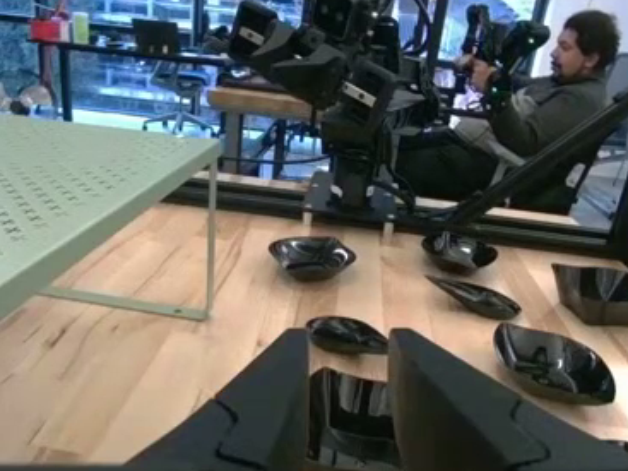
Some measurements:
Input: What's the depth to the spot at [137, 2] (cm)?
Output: approx. 400.4 centimeters
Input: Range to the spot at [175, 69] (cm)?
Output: approx. 419.5 centimeters
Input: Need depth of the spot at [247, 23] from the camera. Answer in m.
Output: approx. 0.558 meters
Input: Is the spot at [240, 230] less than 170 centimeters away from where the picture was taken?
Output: yes
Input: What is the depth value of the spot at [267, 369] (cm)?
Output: approx. 8.5 centimeters
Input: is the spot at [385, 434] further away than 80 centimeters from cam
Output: no
